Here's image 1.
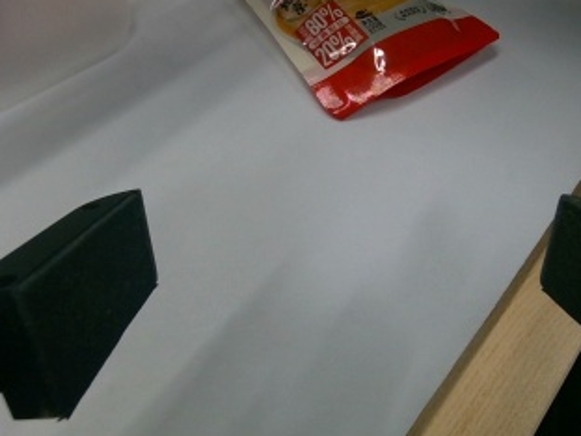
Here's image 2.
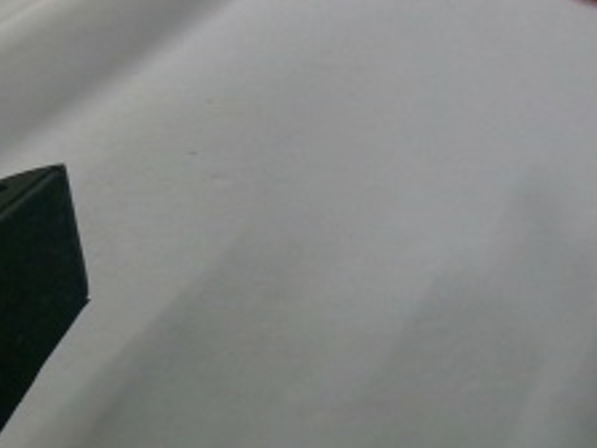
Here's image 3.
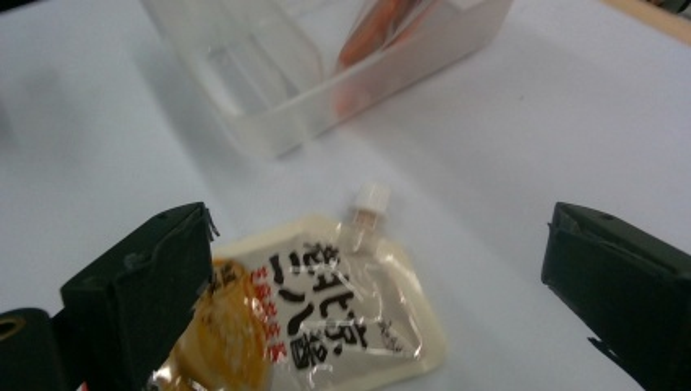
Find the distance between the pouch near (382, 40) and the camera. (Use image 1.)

~6.8 inches.

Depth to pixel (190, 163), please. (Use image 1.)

~6.5 inches.

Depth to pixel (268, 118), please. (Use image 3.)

~7.6 inches.

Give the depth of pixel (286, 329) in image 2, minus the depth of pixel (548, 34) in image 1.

-3.1 inches.

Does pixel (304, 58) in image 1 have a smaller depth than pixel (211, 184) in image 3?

Yes.

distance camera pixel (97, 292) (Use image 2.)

~5.0 inches.

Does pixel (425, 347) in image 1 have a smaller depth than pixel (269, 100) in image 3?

Yes.

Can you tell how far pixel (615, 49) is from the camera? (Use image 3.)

~10.3 inches.

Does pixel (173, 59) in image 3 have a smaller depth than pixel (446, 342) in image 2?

No.

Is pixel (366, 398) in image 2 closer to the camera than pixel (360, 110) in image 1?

Yes.

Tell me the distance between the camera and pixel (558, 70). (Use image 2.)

~5.5 inches.

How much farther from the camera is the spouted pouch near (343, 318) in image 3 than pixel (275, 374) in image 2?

2.0 inches.

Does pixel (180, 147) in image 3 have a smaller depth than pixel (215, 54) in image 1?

No.

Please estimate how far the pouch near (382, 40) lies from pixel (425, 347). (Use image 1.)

~5.0 inches.

